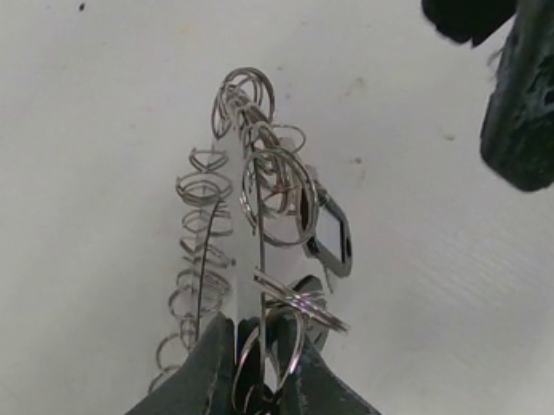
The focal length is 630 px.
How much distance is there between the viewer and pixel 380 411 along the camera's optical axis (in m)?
0.24

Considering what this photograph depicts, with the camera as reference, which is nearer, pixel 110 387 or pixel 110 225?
pixel 110 387

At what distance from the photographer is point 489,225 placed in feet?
0.88

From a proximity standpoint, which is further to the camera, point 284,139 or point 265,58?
point 265,58

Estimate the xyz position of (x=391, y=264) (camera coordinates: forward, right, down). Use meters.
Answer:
(0.265, 0.048, 0.024)

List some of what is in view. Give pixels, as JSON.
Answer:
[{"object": "keyring", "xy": [251, 209]}]

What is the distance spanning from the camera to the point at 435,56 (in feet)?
1.01

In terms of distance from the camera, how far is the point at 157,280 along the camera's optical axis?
27.0cm

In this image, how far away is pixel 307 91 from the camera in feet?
1.00

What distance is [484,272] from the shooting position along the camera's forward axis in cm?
26.0

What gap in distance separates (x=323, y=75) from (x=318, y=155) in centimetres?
4.4

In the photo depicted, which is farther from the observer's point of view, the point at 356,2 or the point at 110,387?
the point at 356,2

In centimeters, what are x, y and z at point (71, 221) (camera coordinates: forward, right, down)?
(28.5, -9.4, 0.6)

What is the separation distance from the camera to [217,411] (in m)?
0.09

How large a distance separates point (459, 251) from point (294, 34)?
136mm

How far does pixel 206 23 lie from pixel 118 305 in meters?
0.15

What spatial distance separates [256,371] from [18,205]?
0.21 meters

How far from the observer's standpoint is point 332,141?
0.29 metres
